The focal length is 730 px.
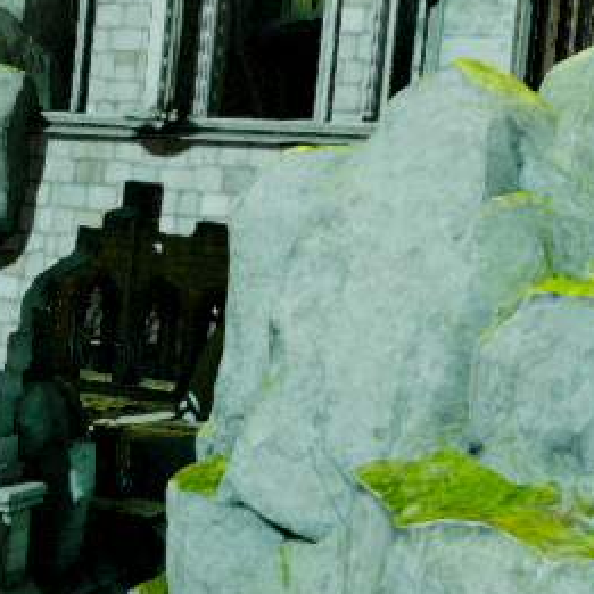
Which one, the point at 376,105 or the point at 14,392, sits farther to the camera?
the point at 14,392

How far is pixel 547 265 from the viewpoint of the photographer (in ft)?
15.0

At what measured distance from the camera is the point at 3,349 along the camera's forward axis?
1355cm

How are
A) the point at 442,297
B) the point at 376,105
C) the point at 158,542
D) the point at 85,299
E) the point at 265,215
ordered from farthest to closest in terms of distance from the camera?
the point at 85,299 > the point at 158,542 > the point at 376,105 > the point at 265,215 > the point at 442,297

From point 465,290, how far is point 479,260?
0.22 m

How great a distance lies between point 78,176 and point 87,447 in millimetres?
5603

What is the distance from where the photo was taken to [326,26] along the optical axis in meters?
11.6

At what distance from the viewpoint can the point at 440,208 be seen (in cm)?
493

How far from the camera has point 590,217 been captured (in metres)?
4.69

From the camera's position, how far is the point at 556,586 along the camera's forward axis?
8.88 feet

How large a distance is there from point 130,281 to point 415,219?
27.9 m

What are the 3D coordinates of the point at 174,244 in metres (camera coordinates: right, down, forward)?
(-4.78, -2.08, 31.32)

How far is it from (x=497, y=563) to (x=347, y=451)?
81.3 inches

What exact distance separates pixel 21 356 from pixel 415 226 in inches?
415

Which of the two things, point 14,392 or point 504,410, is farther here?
point 14,392

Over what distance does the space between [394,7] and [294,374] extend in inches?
312

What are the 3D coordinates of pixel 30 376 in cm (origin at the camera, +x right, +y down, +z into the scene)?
(-522, 166, 1571)

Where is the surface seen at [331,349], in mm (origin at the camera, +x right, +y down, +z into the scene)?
(279, 385, 5232)

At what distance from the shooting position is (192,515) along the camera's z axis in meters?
5.73

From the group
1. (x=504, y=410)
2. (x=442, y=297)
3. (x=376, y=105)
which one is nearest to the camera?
(x=504, y=410)

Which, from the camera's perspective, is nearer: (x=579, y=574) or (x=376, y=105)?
(x=579, y=574)

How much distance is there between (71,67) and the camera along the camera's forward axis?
33599 millimetres

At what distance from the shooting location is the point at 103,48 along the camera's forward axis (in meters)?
13.3
